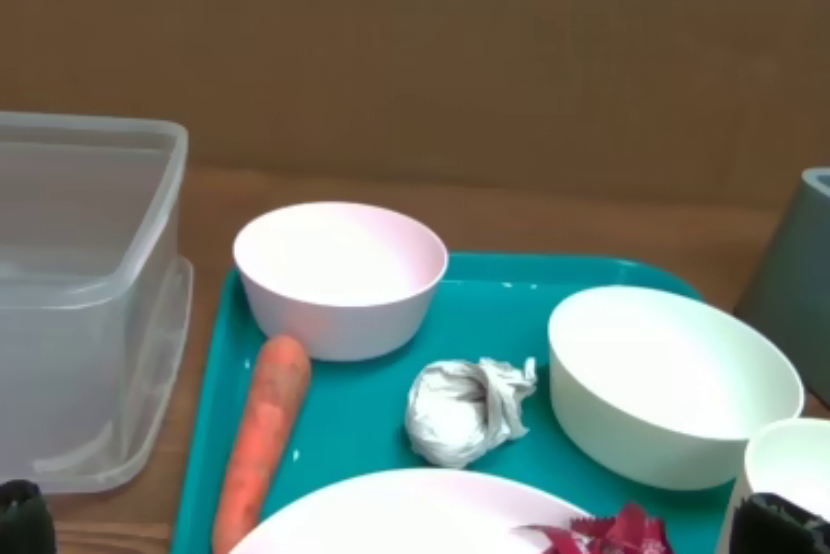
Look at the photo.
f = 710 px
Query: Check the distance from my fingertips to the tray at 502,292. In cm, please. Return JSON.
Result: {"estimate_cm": 37.7}
